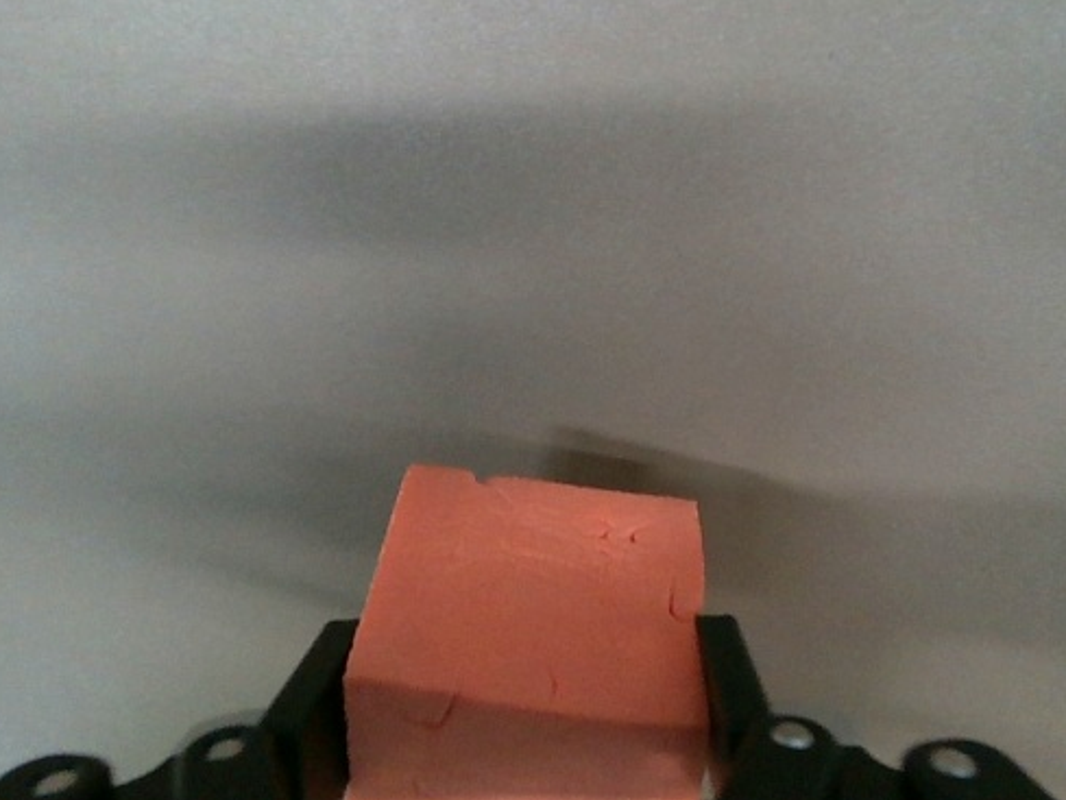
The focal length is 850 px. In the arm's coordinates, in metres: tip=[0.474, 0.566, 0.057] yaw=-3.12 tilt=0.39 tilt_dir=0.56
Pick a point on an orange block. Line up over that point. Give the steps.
Orange block: at (526, 705)
Going straight down, the gripper lands at: (532, 654)
Error right in the picture ~ 0.009 m
Error up in the picture ~ 0.011 m (measured in the arm's xy plane; from this camera angle, the point appears below the landing spot)
Picture right, in the arm's axes = (cos(yaw), sin(yaw)) = (cos(-3.12), sin(-3.12)) = (-1.000, -0.022)
Picture up, in the arm's axes = (-sin(yaw), cos(yaw)) = (0.022, -1.000)
Move = error right * picture right + error up * picture up = 0.009 * (-1.000, -0.022) + 0.011 * (0.022, -1.000) = (-0.009, -0.011) m
Target = tip + move = (0.474, 0.566) + (-0.009, -0.011) = (0.465, 0.555) m
Length of the move = sqrt((-0.009)**2 + (-0.011)**2) = 0.014 m
Lined up already (within 0.02 m)? 0.014 < 0.02, so yes
